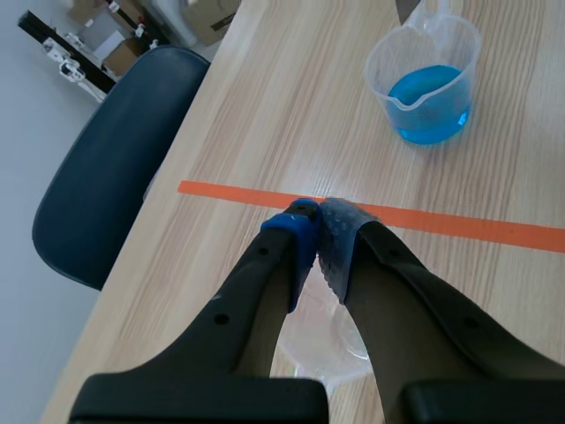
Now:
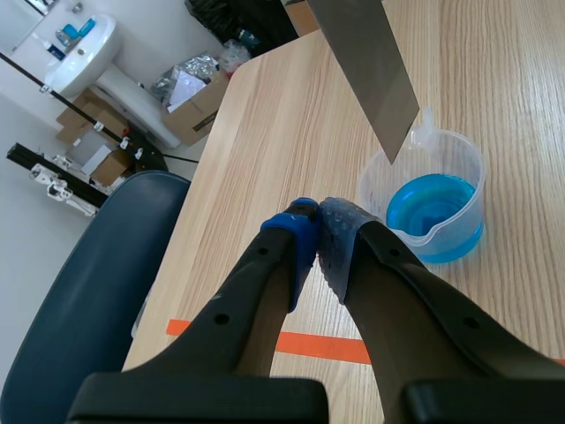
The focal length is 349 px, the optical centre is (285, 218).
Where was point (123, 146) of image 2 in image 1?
[138, 33]
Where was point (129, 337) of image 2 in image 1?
[141, 200]
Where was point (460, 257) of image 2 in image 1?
[443, 140]
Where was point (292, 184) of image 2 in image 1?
[308, 71]
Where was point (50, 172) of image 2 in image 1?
[63, 50]
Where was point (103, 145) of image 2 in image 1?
[117, 31]
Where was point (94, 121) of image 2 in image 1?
[109, 0]
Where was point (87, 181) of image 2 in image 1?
[99, 67]
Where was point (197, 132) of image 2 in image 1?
[216, 32]
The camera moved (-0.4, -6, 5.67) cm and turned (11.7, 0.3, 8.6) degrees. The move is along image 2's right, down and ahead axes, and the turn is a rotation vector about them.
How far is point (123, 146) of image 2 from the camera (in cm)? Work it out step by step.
In image 1: (138, 33)
Lens distortion: small
Corrected for the turn = (138, 33) rotated by (-11.7, -0.3, -8.6) degrees = (128, 138)
Parallax in y = 138 − 146 = -8 px, too small to triangulate
Estimated depth ≈ 177.8 cm
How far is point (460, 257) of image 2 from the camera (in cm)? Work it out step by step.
In image 1: (443, 140)
Lens distortion: small
Corrected for the turn = (443, 140) rotated by (-11.7, -0.3, -8.6) degrees = (428, 191)
Parallax in y = 191 − 257 = -66 px
Pixels from centre = 191 − 218 = -27 px
Depth = (focal length × move down − pixels from centre × move ahead) ÷ parallax = (349 × (-6) − (-27) × 5.67) ÷ (-66) = (-2094 − (-153.09)) ÷ (-66) = -1940.91 ÷ (-66) = 29.4 cm
